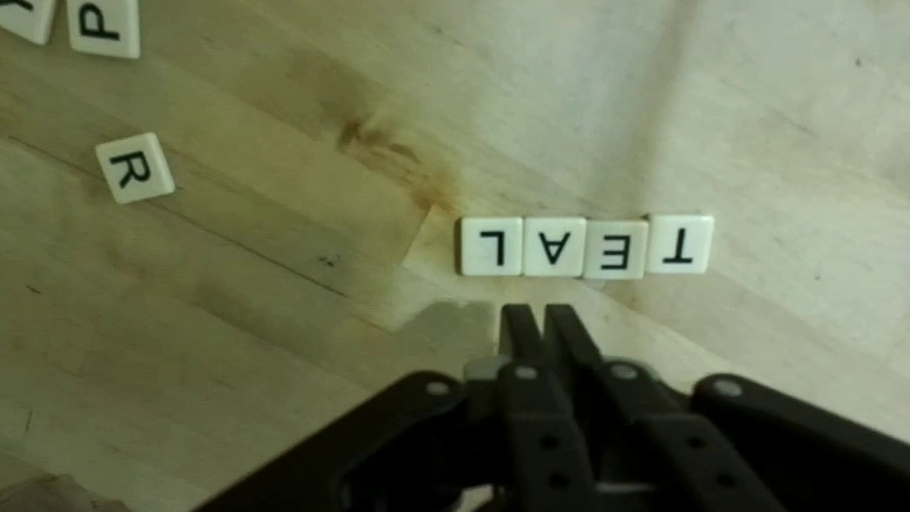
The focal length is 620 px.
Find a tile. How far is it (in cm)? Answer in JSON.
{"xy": [104, 9], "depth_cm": 17.5}
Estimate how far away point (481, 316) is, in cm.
20.7
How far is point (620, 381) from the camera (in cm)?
12.5
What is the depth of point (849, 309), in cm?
19.9
